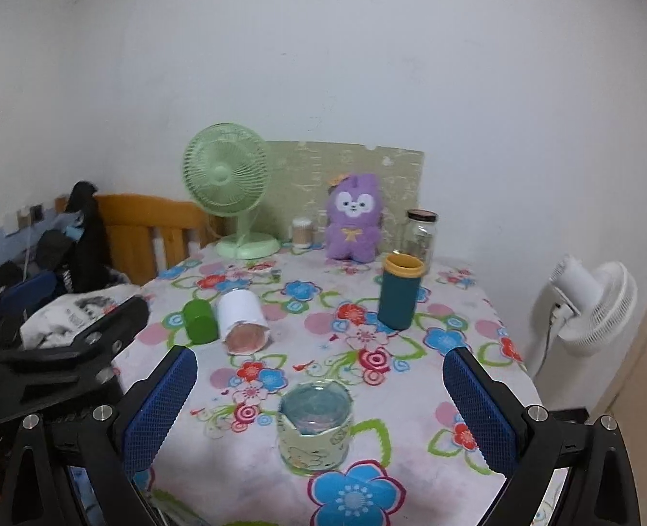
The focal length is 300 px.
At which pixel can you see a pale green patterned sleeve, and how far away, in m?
[315, 450], 0.209 m

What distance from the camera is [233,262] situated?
27.32 inches

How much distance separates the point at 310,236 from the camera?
2.693 ft

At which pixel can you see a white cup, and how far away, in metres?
(243, 321), 0.363 metres

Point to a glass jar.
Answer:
(419,233)

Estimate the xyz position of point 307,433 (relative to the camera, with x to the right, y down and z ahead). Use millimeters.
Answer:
(-12, 133, 205)

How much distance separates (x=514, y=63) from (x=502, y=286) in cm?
66.2

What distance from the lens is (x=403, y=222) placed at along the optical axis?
0.786 meters

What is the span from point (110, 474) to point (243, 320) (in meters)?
0.329

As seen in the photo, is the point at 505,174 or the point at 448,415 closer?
the point at 448,415

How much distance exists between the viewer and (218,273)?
2.069ft

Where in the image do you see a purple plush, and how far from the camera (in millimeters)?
(353, 217), 709 millimeters

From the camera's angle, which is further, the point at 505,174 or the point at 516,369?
the point at 505,174

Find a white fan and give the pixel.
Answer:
(592,306)

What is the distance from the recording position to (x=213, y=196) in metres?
0.633

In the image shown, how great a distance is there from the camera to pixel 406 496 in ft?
0.651

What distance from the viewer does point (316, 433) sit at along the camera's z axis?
20.5cm

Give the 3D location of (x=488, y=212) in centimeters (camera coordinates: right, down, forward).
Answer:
(45.6, -14.1, 72.3)

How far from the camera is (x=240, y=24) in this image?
64.6 cm

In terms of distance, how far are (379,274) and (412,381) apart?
1.119 feet

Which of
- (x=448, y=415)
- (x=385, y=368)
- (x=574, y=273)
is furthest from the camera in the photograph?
(x=574, y=273)

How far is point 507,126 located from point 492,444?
839 mm

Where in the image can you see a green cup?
(199,321)
